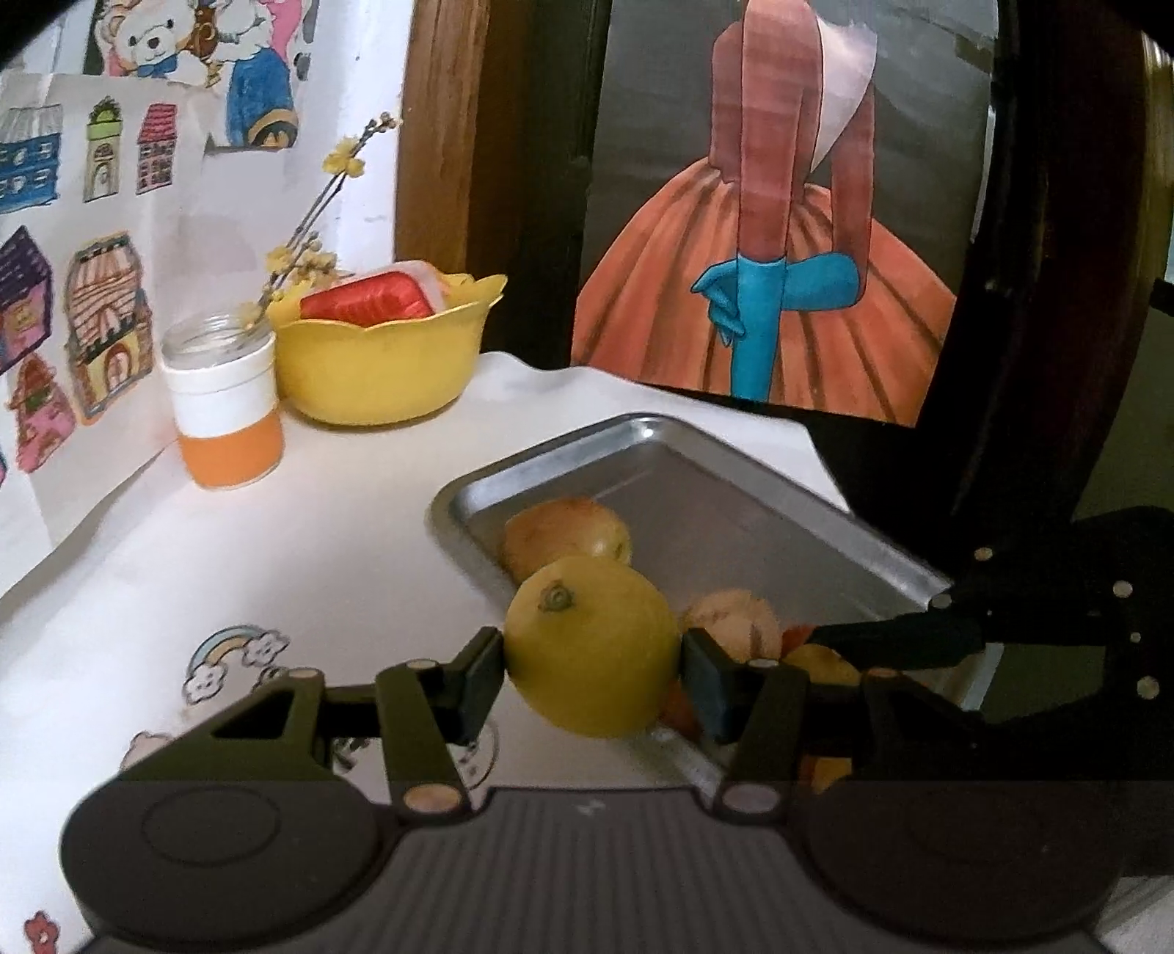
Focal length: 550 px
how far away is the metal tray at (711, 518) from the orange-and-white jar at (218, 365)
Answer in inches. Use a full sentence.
The orange-and-white jar at (218, 365) and the metal tray at (711, 518) are 12.5 inches apart.
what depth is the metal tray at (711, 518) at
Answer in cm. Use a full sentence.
Measured from the camera, the metal tray at (711, 518) is 33.1 centimetres away.
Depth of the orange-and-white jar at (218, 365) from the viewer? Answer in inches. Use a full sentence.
The orange-and-white jar at (218, 365) has a depth from the camera of 10.3 inches.
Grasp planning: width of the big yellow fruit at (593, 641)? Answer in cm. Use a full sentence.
Edge to edge, the big yellow fruit at (593, 641) spans 5.2 centimetres.
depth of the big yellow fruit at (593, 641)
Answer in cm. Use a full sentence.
From where the picture was taken, the big yellow fruit at (593, 641) is about 14.2 centimetres away.
